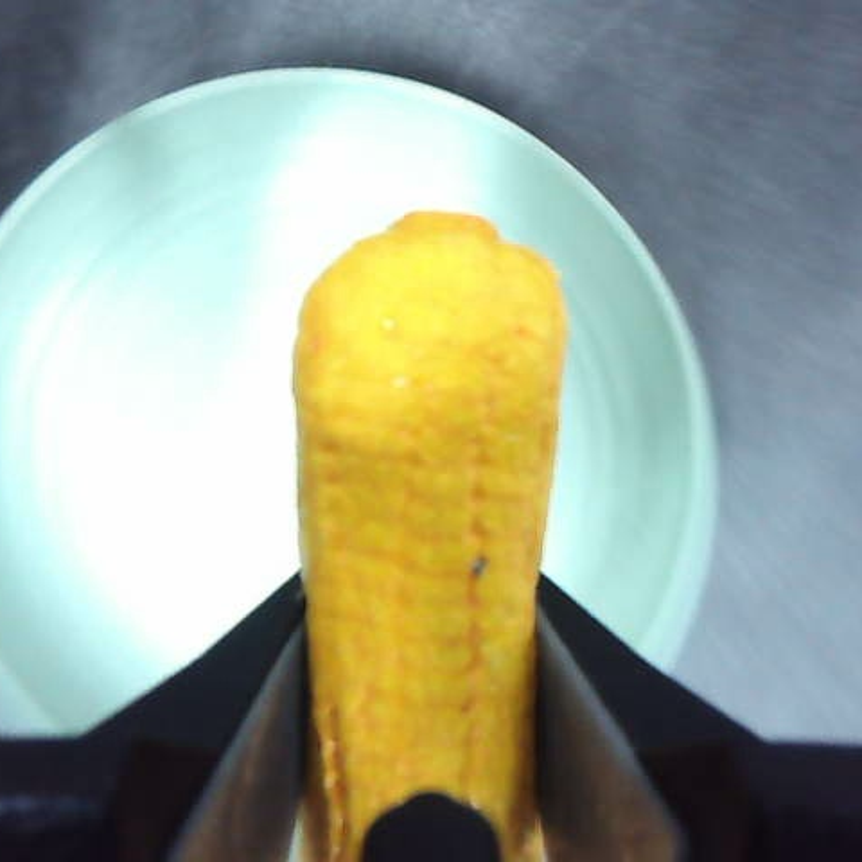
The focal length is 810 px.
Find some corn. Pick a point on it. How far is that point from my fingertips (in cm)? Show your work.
Where the fingertips would meet: pixel (417, 584), depth ≈ 13.4 cm
Corn: pixel (430, 519), depth ≈ 9.1 cm
Ahead = object depth - fingertip depth = 9.1 - 13.4 = -4.3 cm
Right of the fingertips ≈ 0.1 cm
Down from the fingertips ≈ -1.6 cm
Straight-line distance = √(ahead² + right² + down²) = √((-4.3)² + 0.1² + (-1.6)²) = 4.6 cm
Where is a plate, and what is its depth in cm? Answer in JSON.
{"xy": [83, 451], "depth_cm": 22.3}
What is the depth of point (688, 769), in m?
0.068
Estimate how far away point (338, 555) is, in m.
0.094
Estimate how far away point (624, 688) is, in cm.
9.1
